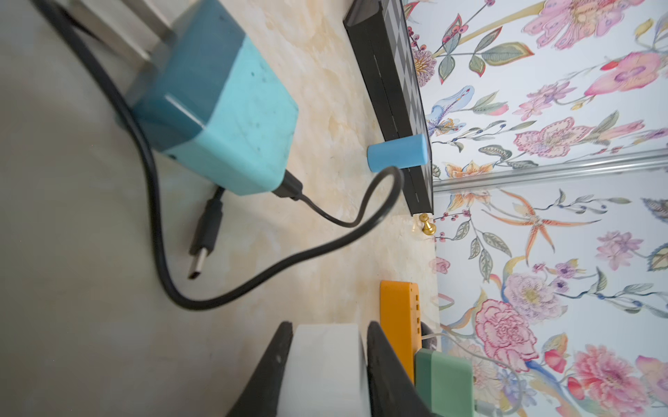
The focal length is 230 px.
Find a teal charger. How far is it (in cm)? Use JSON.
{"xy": [214, 107], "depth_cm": 6.3}
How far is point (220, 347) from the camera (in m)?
0.088
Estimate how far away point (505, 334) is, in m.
0.629
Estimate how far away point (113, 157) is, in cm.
6.6
